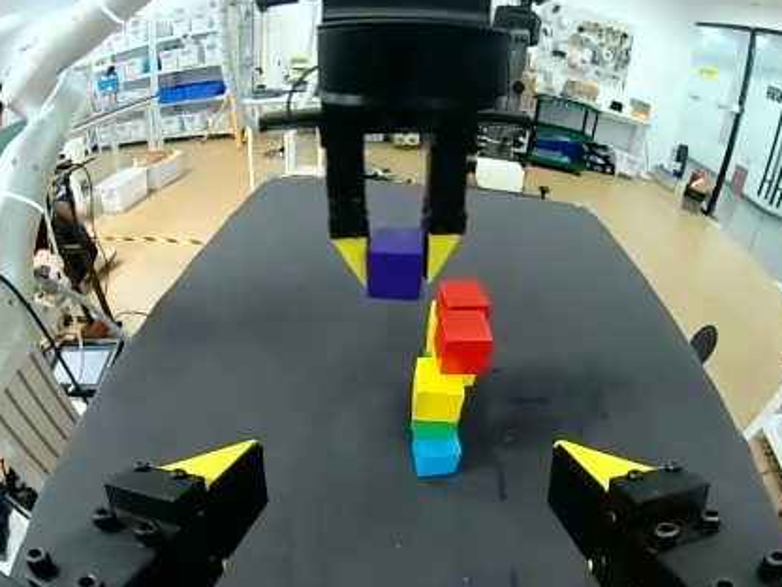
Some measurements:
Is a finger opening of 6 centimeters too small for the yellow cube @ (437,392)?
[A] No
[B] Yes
A
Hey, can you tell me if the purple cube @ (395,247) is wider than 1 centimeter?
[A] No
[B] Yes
B
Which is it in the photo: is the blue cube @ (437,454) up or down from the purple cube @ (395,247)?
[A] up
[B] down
B
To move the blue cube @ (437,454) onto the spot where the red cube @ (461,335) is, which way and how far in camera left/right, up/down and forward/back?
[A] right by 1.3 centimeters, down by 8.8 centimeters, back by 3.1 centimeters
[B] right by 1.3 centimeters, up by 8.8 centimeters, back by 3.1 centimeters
B
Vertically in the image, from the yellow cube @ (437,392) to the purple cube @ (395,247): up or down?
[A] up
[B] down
A
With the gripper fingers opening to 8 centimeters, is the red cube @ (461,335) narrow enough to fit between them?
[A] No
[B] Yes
B
